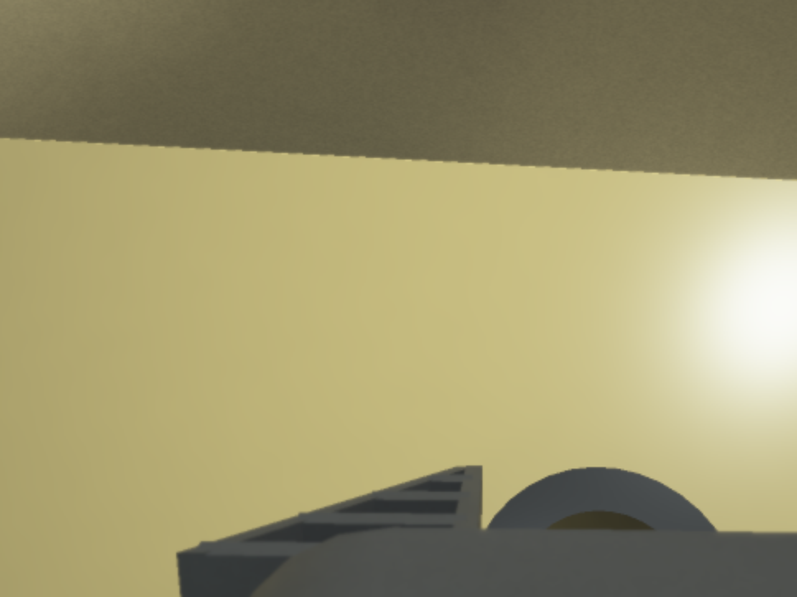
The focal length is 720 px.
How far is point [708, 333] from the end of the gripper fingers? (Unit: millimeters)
About 280 millimetres

